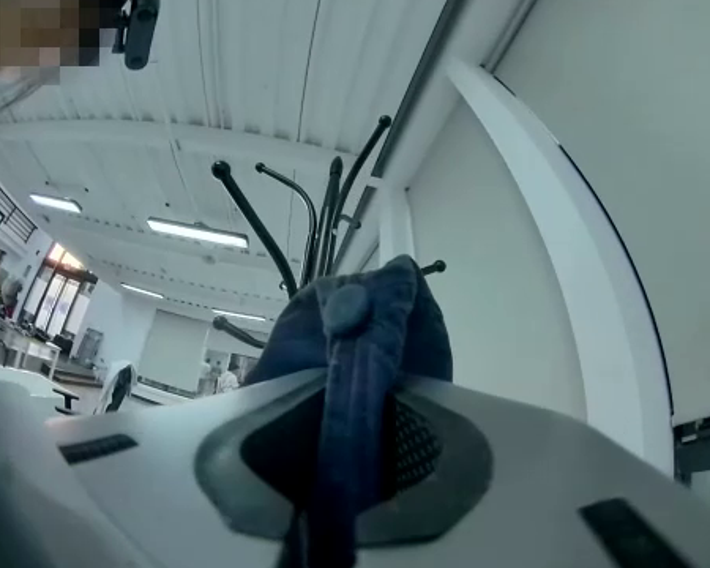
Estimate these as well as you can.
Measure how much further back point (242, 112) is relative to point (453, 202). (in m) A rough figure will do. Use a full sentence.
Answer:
The range offset of point (242, 112) beyond point (453, 202) is 0.4 meters.
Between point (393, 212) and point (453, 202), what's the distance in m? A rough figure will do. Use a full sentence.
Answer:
Point (393, 212) and point (453, 202) sit about 0.5 meters from each other.
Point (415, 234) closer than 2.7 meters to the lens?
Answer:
yes
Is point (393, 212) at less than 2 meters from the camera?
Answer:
yes
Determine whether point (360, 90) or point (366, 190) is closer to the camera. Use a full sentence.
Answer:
Of point (360, 90) and point (366, 190), nearest the camera position is point (360, 90).
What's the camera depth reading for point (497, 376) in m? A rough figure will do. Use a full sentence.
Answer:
Judging by eye, point (497, 376) is 0.6 meters from the camera.
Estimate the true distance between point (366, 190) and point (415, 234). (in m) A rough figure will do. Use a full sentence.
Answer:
The distance from point (366, 190) to point (415, 234) is 0.7 meters.
